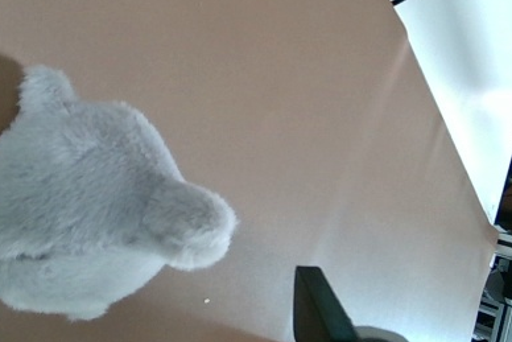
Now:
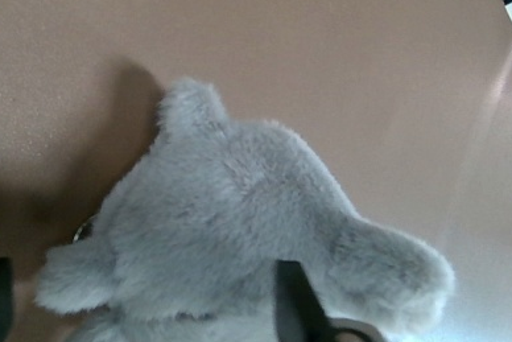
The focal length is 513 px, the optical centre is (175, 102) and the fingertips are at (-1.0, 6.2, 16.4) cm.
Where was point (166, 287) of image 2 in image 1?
[7, 233]
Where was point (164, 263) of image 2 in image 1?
[6, 214]
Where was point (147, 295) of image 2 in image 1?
out of view
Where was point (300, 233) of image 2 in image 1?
[121, 189]
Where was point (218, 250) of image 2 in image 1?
[50, 202]
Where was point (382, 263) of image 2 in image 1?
[177, 210]
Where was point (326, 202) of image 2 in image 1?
[149, 166]
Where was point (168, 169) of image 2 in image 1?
[16, 139]
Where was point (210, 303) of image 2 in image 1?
[43, 245]
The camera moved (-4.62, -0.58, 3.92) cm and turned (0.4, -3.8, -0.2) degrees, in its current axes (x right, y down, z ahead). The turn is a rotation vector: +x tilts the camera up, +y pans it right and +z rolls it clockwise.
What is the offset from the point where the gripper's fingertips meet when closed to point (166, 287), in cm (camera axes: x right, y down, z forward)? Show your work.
Same point in image 1: (7, 233)
Lens distortion: small
Without the rotation = (7, 233) rotated by (-0.4, 3.8, 0.2) degrees = (43, 234)
Shift in x = 43 - 166 = -123 px
Pixels from centre = 43 - 175 = -132 px
Depth = (focal length · move right - pixels from centre · move ahead) / shift = (513 · (-4.62) - (-132) · 3.92) / (-123) = (-2370.06 - (-517.44)) / (-123) = -1852.62 / (-123) = 15.1 cm
Right of the camera = (x - centre x) · depth / focal length = (166 - 175) · 15.1 / 513 = -0.3 cm
Down from the camera = (y - centre y) · depth / focal length = (287 - 102) · 15.1 / 513 = 5.4 cm
From the fingertips = (right, down, depth) - fingertips = (-0.3, 5.4, 15.1) - (-1.0, 6.2, 16.4) = (0.7, -0.8, -1.3) cm
Between the fingers? yes
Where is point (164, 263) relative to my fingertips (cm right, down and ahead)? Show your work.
Same point in image 1: (6, 214)
Lens distortion: small
Without the rotation = (6, 214) rotated by (-0.4, 3.8, 0.2) degrees = (42, 215)
Shift in x = 42 - 164 = -122 px
Pixels from centre = 42 - 175 = -133 px
Depth = (focal length · move right - pixels from centre · move ahead) / shift = (513 · (-4.62) - (-133) · 3.92) / (-122) = (-2370.06 - (-521.36)) / (-122) = -1848.7 / (-122) = 15.2 cm
Right of the camera = (x - centre x) · depth / focal length = (164 - 175) · 15.2 / 513 = -0.3 cm
Down from the camera = (y - centre y) · depth / focal length = (263 - 102) · 15.2 / 513 = 4.8 cm
From the fingertips = (right, down, depth) - fingertips = (-0.3, 4.8, 15.2) - (-1.0, 6.2, 16.4) = (0.7, -1.4, -1.2) cm
Between the fingers? maybe
